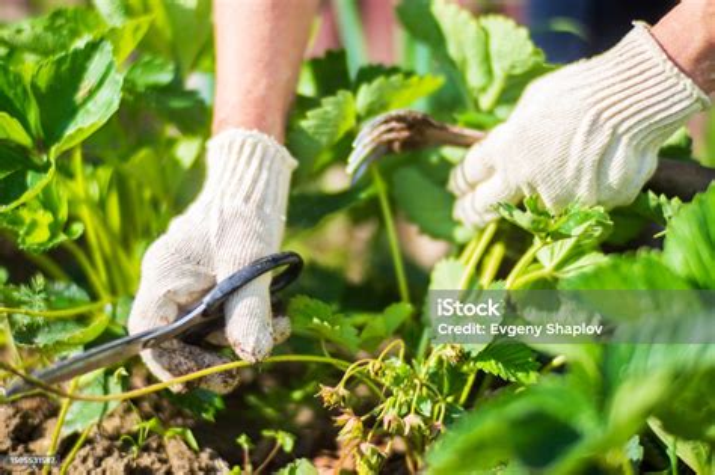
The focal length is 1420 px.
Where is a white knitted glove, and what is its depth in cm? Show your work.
Pixel: (216, 254)
Endpoints: (177, 389), (258, 133)
Size in the image = sqrt((258 - 177)^2 + (389 - 133)^2) = 269 px
Physical size: about 18.0 cm
Depth = focal length * physical size / size in the image = 1420 * 18.0 / 269 = 95.0 cm
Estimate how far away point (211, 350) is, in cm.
96.5
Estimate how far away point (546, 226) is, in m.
0.908
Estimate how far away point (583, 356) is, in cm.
79.5
